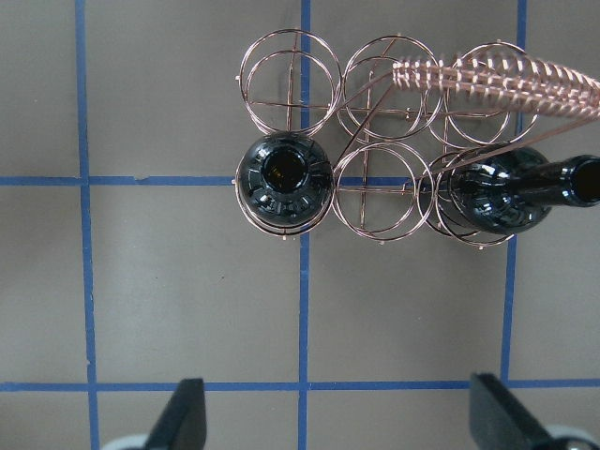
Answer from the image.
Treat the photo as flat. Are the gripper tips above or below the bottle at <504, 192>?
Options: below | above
below
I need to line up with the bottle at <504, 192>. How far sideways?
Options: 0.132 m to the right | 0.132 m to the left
0.132 m to the right
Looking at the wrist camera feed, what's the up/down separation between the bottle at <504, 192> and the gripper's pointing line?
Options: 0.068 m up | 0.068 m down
0.068 m up
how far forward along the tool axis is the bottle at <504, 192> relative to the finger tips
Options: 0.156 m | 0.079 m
0.156 m
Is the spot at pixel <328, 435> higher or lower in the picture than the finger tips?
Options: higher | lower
lower
